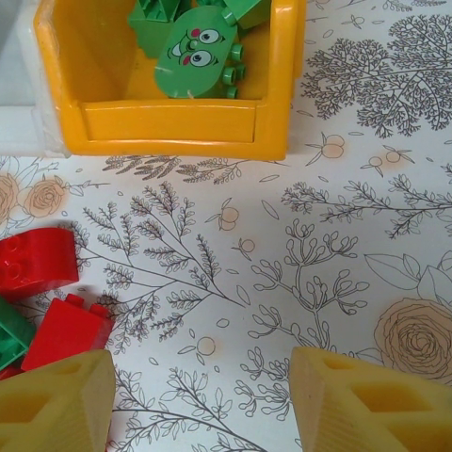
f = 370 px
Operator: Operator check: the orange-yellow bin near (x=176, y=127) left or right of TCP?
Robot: Left
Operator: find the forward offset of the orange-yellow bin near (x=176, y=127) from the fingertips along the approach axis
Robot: ~117 mm
